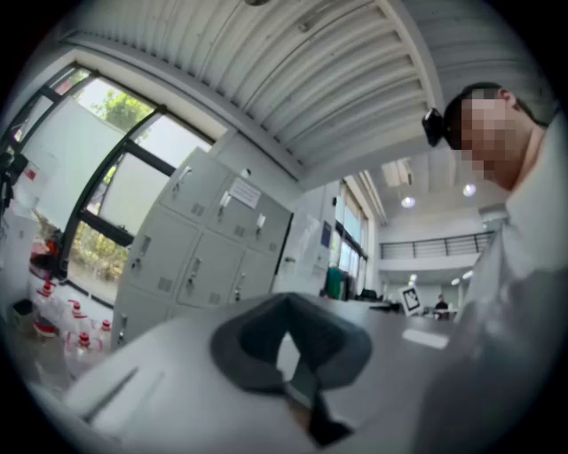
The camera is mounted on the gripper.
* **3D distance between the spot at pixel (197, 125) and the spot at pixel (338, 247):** 359 centimeters
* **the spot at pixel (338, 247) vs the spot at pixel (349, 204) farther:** The spot at pixel (349, 204)
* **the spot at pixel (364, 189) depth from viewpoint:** 434 centimeters
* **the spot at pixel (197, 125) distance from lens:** 127 centimeters
